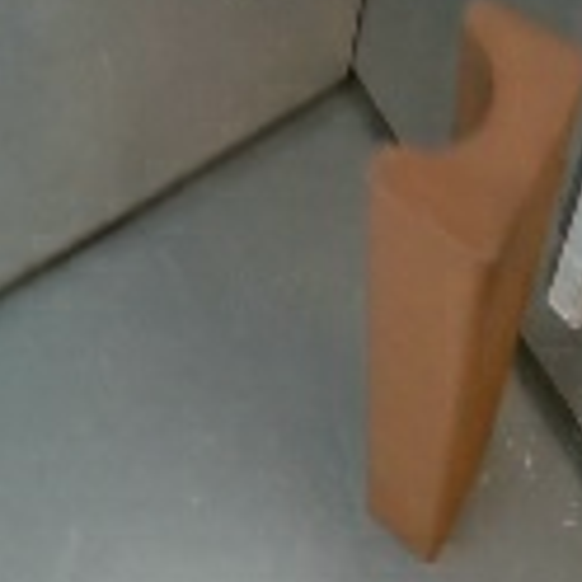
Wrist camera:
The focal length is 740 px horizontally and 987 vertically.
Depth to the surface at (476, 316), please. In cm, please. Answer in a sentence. The camera is separated from the surface at (476, 316) by 15.0 centimeters.
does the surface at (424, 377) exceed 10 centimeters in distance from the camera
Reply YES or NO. YES
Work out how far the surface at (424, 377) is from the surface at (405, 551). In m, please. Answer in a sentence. The vector from the surface at (424, 377) to the surface at (405, 551) has a length of 0.103 meters.
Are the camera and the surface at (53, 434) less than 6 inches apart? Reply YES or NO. NO
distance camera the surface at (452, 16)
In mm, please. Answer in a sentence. Measured from the camera, the surface at (452, 16) is 311 millimeters away.
